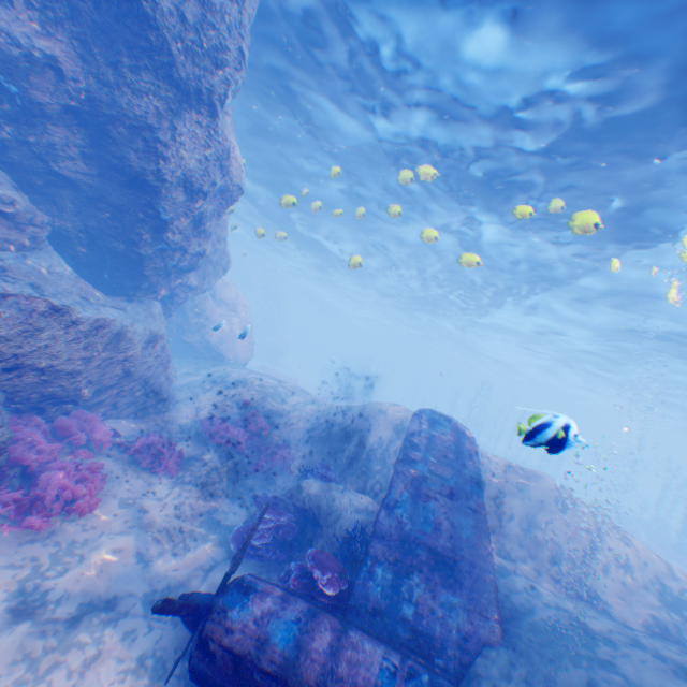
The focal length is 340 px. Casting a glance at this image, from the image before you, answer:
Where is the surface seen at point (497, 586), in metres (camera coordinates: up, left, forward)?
(-4.99, -3.16, 7.05)

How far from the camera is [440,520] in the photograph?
24.2ft

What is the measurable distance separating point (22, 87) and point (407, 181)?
1030 centimetres

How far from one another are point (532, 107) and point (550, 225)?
6.18 meters

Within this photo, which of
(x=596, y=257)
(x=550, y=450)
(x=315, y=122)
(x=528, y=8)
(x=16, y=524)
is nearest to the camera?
(x=550, y=450)

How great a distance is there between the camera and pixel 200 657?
454cm

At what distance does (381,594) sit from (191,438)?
308 inches

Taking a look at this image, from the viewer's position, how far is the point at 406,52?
9.35m

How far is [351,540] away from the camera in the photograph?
759 centimetres

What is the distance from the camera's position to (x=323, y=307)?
73625 mm

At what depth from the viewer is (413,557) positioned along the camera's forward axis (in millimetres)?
6660

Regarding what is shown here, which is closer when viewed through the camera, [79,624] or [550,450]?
[550,450]

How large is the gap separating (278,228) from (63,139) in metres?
22.4

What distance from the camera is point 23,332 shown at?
661 centimetres

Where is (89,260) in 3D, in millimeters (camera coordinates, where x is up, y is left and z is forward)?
(2505, 7645, 10344)

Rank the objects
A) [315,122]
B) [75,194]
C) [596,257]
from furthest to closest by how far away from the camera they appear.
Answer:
1. [596,257]
2. [315,122]
3. [75,194]

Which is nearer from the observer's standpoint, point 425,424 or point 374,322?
point 425,424

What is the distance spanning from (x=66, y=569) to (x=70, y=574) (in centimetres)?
13

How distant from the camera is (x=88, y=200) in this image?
913 cm

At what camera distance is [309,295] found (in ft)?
211

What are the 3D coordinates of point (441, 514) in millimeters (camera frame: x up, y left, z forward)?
(-3723, -2136, 7469)

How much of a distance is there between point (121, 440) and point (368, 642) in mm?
8281
